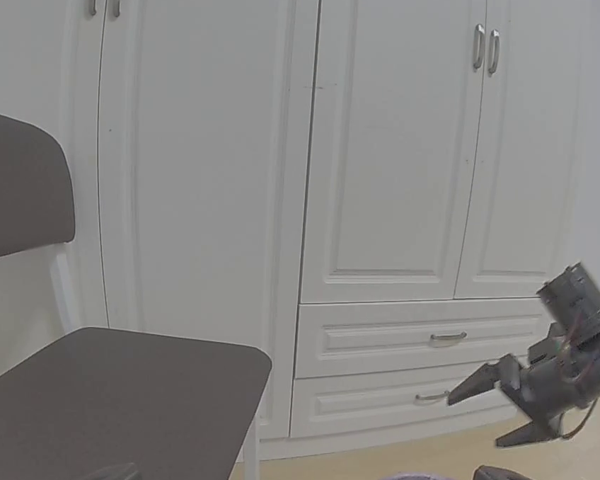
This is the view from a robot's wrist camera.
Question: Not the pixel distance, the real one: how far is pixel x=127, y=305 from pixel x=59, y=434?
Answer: 39.1 cm or so.

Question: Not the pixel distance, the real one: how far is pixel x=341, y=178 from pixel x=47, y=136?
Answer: 54.6 cm or so.

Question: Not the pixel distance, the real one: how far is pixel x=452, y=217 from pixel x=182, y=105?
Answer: 62.6 cm or so.

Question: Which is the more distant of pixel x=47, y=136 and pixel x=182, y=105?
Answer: pixel x=182, y=105

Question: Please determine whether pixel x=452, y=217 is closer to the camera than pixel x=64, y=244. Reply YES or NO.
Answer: NO

